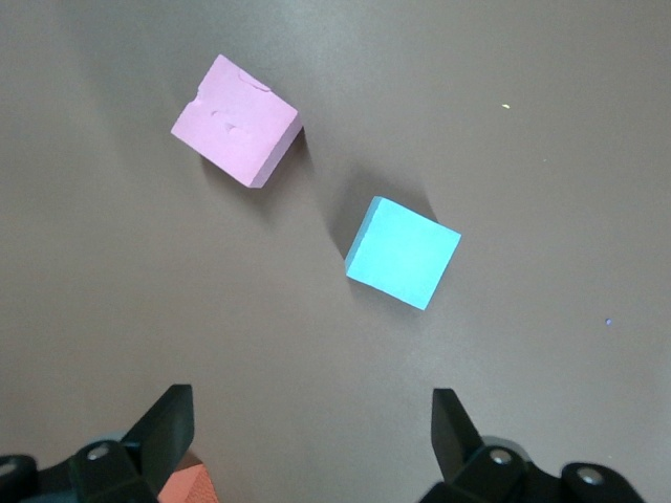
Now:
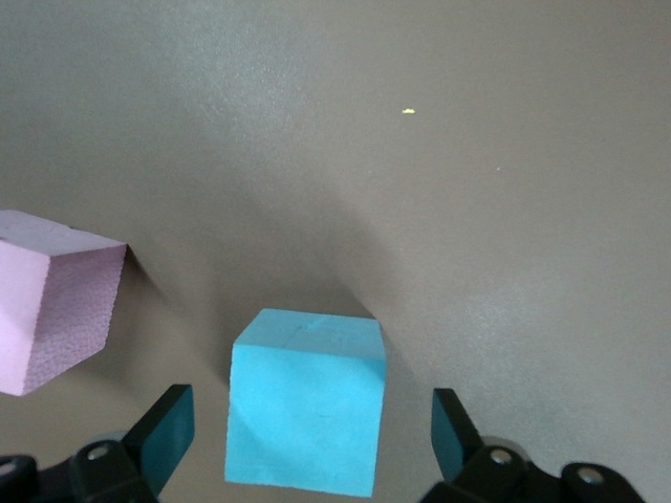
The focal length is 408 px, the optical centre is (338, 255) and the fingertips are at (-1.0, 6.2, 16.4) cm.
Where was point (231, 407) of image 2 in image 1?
[365, 234]
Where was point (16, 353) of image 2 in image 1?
[255, 162]
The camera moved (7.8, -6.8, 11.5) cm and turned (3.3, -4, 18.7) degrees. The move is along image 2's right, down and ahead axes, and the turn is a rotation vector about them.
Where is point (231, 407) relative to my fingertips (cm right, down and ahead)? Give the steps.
In image 1: (365, 234)
Lens distortion: small
Without the rotation = (365, 234) rotated by (-3.3, 4, -18.7) degrees = (389, 245)
Parallax in y = 245 - 407 = -162 px
Pixels from centre = 245 - 255 = -10 px
Depth = (focal length * move down - pixels from centre * move ahead) / parallax = (408 * (-6.8) - (-10) * 11.5) / (-162) = (-2774.4 - (-115)) / (-162) = -2659.4 / (-162) = 16.4 cm
Right of the camera = (x - centre x) * depth / focal length = (231 - 338) * 16.4 / 408 = -4.3 cm
Down from the camera = (y - centre y) * depth / focal length = (407 - 255) * 16.4 / 408 = 6.1 cm
Offset = (right, down, depth) - fingertips = (-4.3, 6.1, 16.4) - (-1.0, 6.2, 16.4) = (-3.3, -0.1, 0.0) cm
Would closing now pinch that exact spot? maybe
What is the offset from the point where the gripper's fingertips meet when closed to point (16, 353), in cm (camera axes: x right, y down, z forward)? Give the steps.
In image 1: (255, 162)
Lens distortion: small
Without the rotation = (255, 162) rotated by (-3.3, 4, -18.7) degrees = (263, 213)
Parallax in x = 263 - 16 = 247 px
Pixels from centre = 263 - 338 = -75 px
Depth = (focal length * move right - pixels from centre * move ahead) / parallax = (408 * 7.8 - (-75) * 11.5) / 247 = (3182.4 - (-862.5)) / 247 = 4044.9 / 247 = 16.4 cm
Right of the camera: about -13.1 cm
Down from the camera: about 4.0 cm
Offset = (right, down, depth) - fingertips = (-13.1, 4.0, 16.4) - (-1.0, 6.2, 16.4) = (-12.1, -2.2, 0.0) cm
Would closing now pinch that exact spot? no
